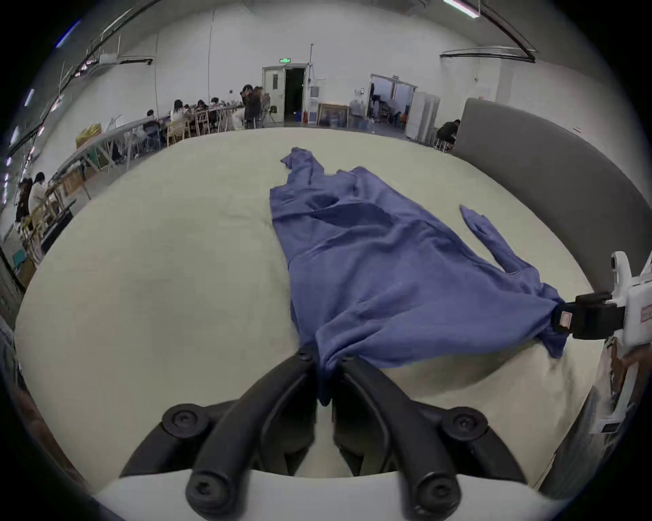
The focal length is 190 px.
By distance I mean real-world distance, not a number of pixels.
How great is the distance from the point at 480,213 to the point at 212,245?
21.36 inches

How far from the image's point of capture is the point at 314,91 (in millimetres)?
4686

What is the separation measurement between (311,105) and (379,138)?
6.150 m

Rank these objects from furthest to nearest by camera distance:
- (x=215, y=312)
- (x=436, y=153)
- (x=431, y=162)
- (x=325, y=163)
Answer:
1. (x=436, y=153)
2. (x=431, y=162)
3. (x=325, y=163)
4. (x=215, y=312)

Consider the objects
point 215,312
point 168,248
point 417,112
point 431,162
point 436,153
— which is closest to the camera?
point 215,312

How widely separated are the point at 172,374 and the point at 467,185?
81.0 centimetres

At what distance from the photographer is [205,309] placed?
0.149 m

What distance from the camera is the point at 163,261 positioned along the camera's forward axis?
0.592 feet

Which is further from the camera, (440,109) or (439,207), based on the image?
(440,109)

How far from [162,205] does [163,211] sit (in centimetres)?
3.6

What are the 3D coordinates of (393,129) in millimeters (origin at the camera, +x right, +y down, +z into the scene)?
(2724, -5375, 6379)

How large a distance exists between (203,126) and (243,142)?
17.372ft

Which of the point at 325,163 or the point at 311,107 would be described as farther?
the point at 311,107

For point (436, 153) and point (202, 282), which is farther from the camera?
point (436, 153)

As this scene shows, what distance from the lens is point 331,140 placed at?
694 mm

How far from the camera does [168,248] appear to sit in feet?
0.644

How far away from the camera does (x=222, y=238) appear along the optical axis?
0.710 feet

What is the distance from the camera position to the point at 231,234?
0.223m

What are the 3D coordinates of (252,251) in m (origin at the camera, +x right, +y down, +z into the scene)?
(-0.082, -0.011, 0.205)

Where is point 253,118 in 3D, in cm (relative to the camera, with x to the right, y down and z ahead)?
(-185.4, -364.4, 382.4)

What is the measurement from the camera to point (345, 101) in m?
5.106

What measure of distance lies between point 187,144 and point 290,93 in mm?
6769

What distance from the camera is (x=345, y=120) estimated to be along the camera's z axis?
5.138 metres
